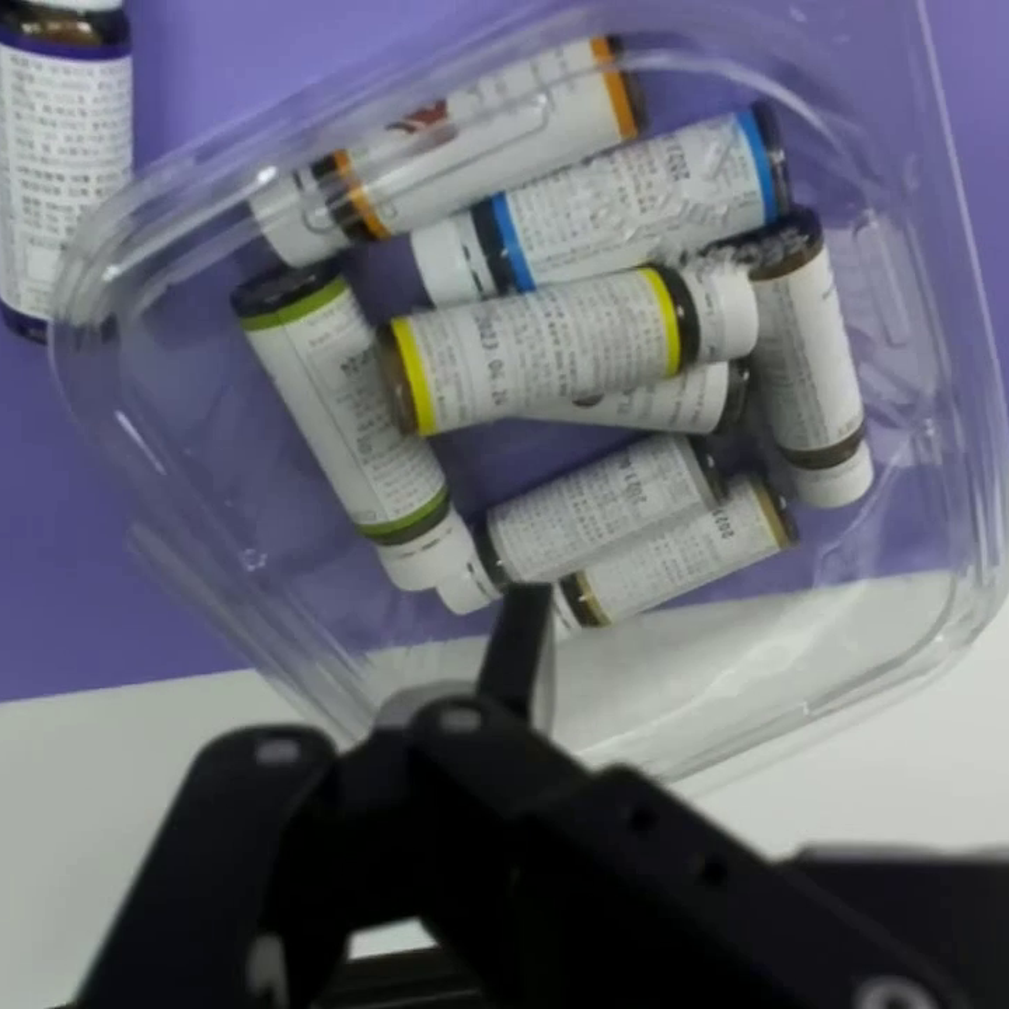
If the bottle cap located at <827, 488> and the white-capped bottle located at <554, 107> traded places, would the white-capped bottle located at <554, 107> then be on the left or right of the bottle cap located at <827, 488> in the photo?
=> right
Turn this picture upside down. Is the white-capped bottle located at <554, 107> then on the left or right of the bottle cap located at <827, 488>?
=> right
